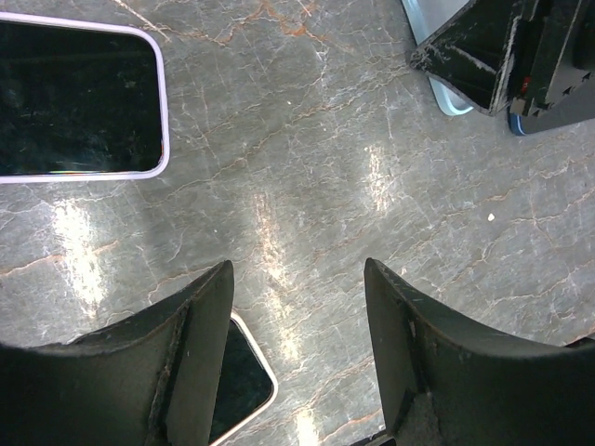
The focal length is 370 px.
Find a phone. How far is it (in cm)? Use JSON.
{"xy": [84, 99], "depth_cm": 17.7}
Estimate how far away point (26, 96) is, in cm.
16.8
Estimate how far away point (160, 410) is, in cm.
7.4
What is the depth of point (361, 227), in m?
0.26
